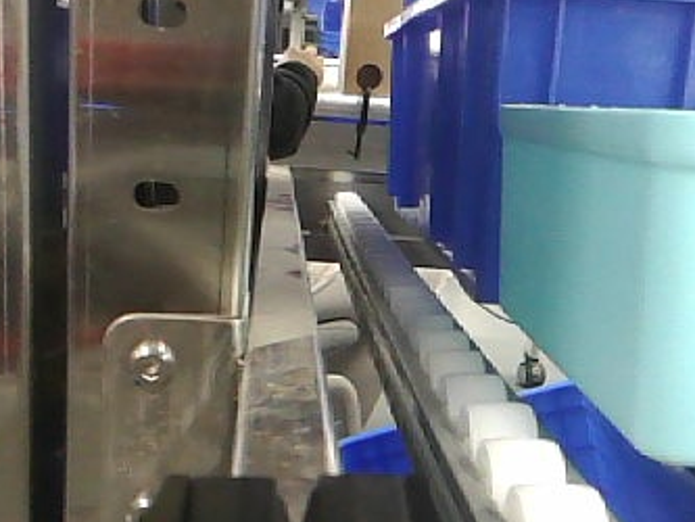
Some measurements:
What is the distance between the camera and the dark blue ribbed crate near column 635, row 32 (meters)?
Approximately 0.549 m

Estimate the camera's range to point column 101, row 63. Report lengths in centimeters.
Approximately 25.7 cm

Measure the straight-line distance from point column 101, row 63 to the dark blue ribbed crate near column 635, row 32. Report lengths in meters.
Approximately 0.367 m

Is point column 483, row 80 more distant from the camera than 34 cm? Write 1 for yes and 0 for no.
1

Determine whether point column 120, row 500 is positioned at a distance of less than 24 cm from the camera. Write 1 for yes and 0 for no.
0

